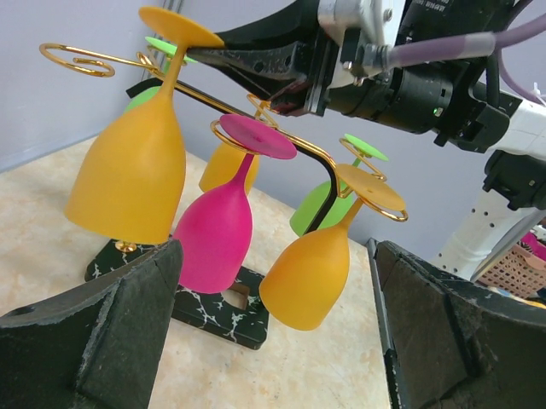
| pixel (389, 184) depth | 89.1 centimeters |
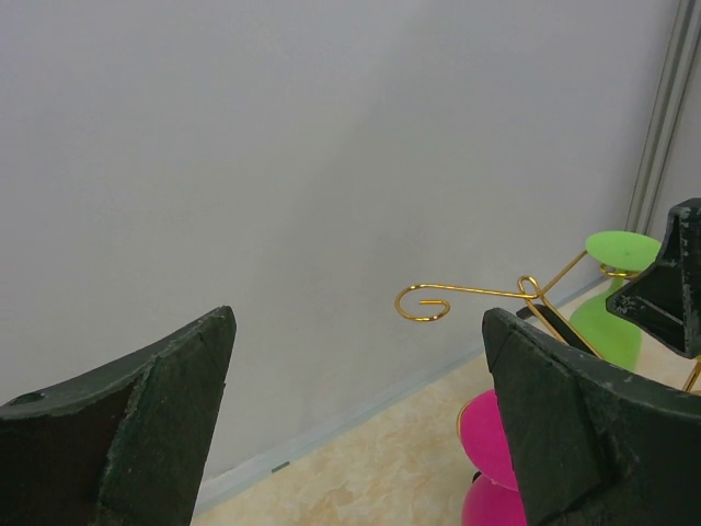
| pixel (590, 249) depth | 43.6 centimeters |
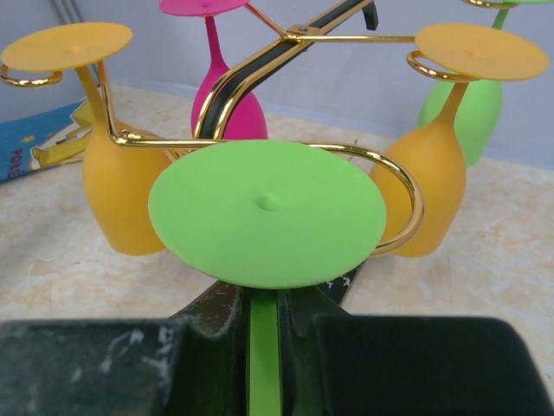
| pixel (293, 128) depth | 65.1 centimeters |
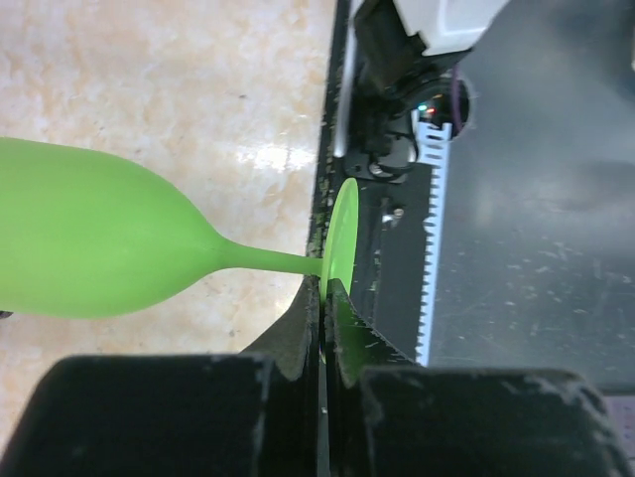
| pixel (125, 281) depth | 14.5 centimeters |
